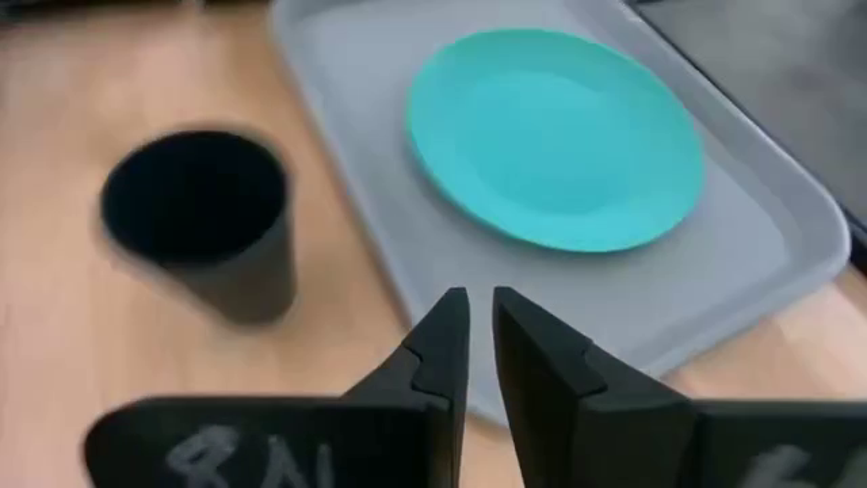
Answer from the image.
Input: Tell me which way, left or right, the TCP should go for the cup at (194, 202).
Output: left
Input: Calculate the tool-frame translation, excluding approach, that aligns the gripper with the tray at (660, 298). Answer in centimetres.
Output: right by 15.6 centimetres / down by 9.4 centimetres
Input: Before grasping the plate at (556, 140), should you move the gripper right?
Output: yes
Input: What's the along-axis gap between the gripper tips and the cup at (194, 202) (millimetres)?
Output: approximately 140 millimetres
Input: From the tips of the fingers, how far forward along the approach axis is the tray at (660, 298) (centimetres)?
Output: approximately 18.9 centimetres
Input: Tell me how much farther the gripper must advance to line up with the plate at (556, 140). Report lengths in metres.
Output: approximately 0.309 metres
